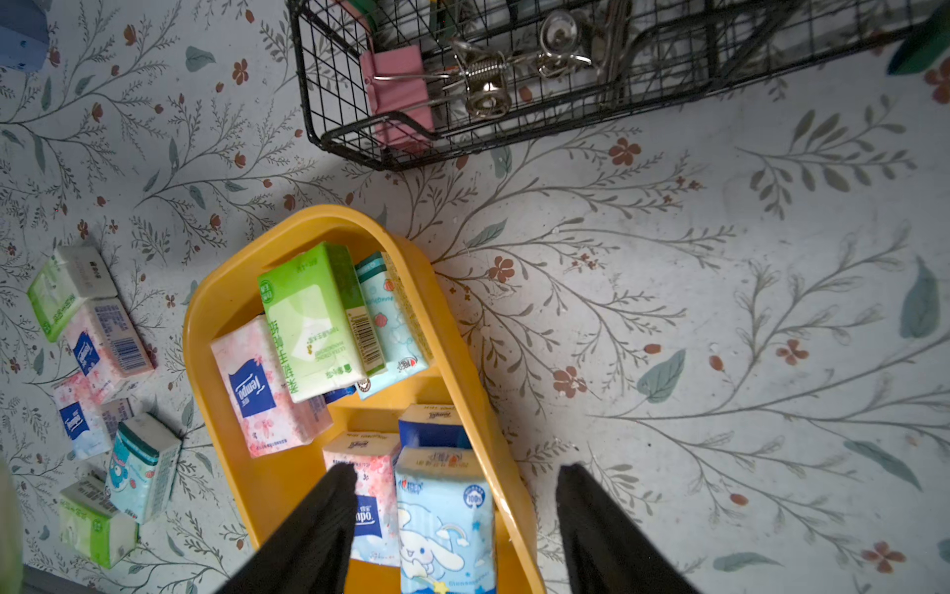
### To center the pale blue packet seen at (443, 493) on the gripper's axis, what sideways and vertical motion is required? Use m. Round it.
Move 0.01 meters to the left and 0.07 meters down.

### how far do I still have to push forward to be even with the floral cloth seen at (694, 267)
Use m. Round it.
Looks like 0.11 meters.

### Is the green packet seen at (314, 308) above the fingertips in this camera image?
Yes.

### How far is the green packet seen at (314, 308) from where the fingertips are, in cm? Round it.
The gap is 13 centimeters.

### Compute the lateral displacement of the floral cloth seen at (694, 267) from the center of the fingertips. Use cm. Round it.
13 centimeters to the right, approximately.

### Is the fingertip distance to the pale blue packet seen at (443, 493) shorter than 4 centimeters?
No

